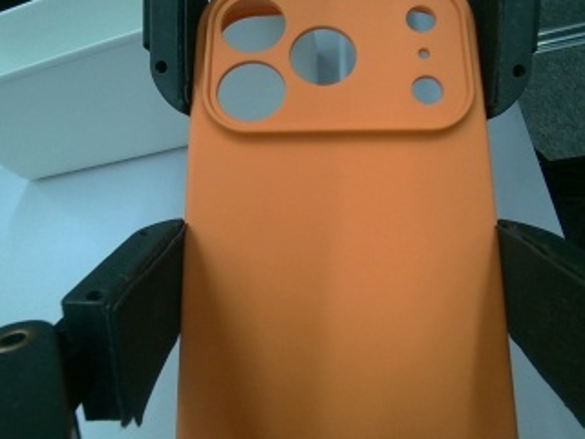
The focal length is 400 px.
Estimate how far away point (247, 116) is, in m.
0.253
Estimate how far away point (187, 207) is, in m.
0.086
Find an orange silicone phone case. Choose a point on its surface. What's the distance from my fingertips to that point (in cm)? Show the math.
Where the fingertips would meet: pixel (332, 242), depth ≈ 11.2 cm
Orange silicone phone case: pixel (346, 342), depth ≈ 7.9 cm
Forward = object depth − fingertip depth = 7.9 − 11.2 = -3.3 cm
Right of the fingertips ≈ 0.0 cm
Down from the fingertips ≈ 1.8 cm
Total distance = √(forward² + right² + down²) = √((-3.3)² + 0.0² + 1.8²) = 3.8 cm
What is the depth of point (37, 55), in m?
0.330
